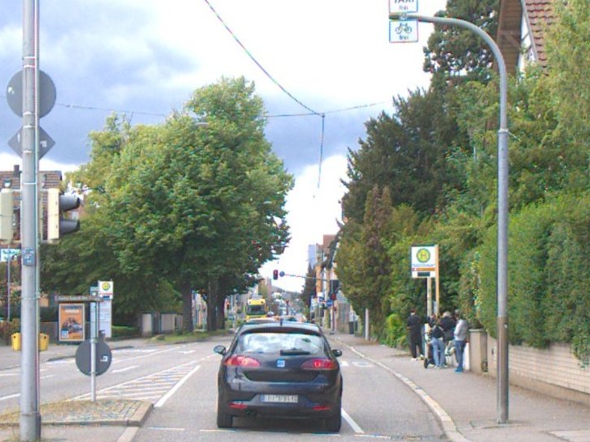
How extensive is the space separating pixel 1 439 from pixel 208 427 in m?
3.42

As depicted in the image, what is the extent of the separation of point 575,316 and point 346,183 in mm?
54462

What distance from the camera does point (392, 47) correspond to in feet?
61.5

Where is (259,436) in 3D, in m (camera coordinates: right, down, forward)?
(-0.47, 2.69, 16.89)

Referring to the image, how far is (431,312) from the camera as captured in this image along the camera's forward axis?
42177 mm

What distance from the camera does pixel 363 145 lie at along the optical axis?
75211mm

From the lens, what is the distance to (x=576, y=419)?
1858cm

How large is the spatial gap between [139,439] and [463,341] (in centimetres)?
1946

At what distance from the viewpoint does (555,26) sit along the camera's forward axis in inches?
793

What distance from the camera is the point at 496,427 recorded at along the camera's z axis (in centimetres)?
1778

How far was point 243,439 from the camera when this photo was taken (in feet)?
54.0

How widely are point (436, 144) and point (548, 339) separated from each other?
54.2 meters

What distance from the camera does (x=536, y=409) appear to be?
20.5 metres

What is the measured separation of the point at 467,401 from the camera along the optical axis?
2322 cm

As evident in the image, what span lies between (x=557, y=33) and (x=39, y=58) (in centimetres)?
832

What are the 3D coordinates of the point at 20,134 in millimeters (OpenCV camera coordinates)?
(-3304, -988, 15690)

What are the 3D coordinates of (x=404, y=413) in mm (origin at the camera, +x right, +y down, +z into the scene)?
(1803, 3031, 21438)
